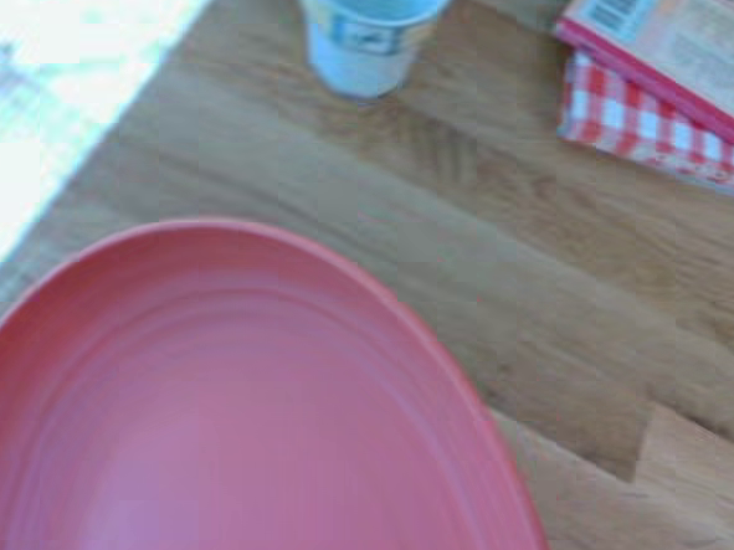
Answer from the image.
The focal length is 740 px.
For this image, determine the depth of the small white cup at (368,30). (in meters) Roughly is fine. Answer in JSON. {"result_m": 0.40}
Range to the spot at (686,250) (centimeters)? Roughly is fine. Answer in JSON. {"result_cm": 47}
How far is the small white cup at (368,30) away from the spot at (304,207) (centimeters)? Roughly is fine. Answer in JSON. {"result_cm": 10}
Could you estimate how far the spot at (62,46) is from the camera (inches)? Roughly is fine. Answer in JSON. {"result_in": 18}
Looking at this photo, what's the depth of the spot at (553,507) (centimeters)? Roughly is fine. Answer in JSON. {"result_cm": 39}
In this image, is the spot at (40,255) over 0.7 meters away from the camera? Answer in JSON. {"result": false}
